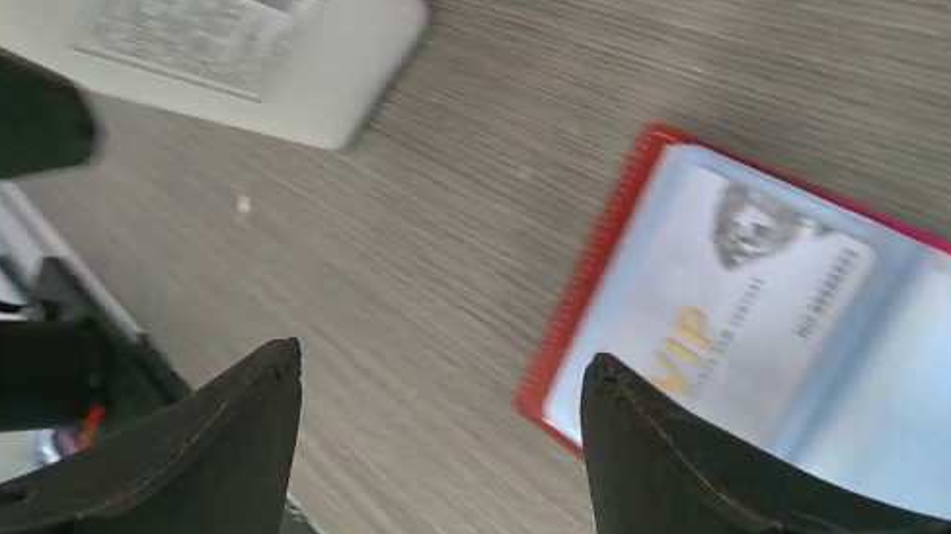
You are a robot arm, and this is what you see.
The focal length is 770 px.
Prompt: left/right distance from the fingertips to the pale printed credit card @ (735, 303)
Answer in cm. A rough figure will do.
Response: It's 8 cm right.

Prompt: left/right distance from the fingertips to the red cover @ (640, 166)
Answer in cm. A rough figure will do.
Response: It's 6 cm right.

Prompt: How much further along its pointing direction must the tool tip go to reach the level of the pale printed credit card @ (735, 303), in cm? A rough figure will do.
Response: Around 4 cm to go.

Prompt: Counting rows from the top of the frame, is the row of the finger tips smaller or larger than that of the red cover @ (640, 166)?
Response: The row number is larger for the finger tips.

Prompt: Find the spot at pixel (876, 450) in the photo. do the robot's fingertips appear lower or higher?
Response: In the photo, the robot's fingertips appear higher than the spot at pixel (876, 450).

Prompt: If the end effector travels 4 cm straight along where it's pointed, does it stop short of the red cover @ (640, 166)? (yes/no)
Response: Yes.

